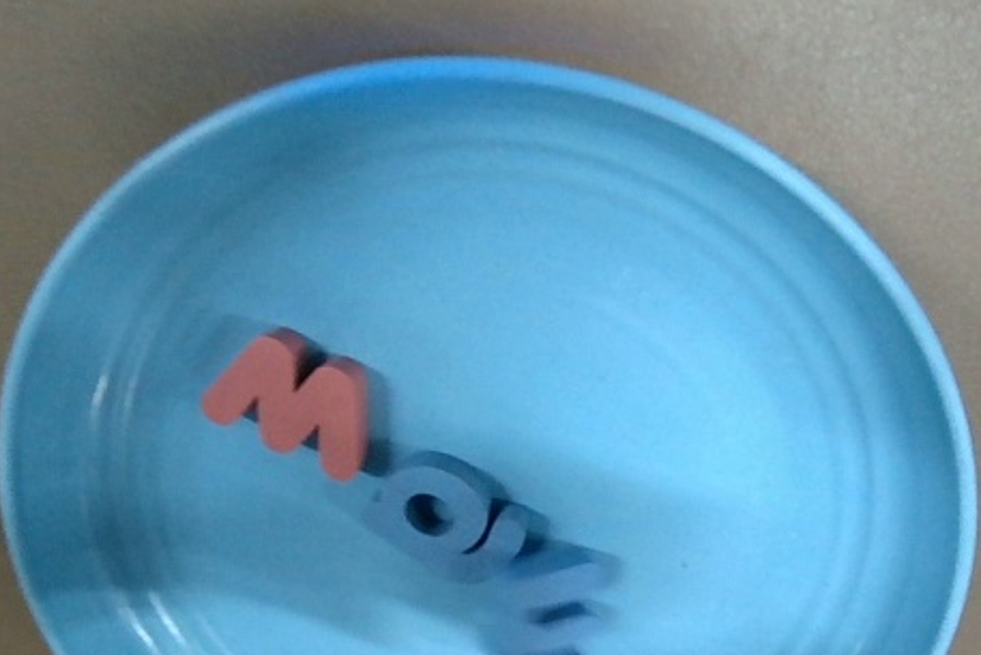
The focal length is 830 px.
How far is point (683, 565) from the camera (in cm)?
18.8
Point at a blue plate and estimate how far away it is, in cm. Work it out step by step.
Location: (741, 340)
Edges: (39, 623), (927, 320)
Apparent span = sqrt((927 - 39)^2 + (623 - 320)^2) = 938 px
Actual span ≈ 18.8 cm
Depth = focal length * actual span / apparent span = 830 * 18.8 / 938 = 16.6 cm
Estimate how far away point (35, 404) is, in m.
0.159
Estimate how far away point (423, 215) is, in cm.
15.6
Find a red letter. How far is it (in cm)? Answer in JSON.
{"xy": [288, 404], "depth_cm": 16.9}
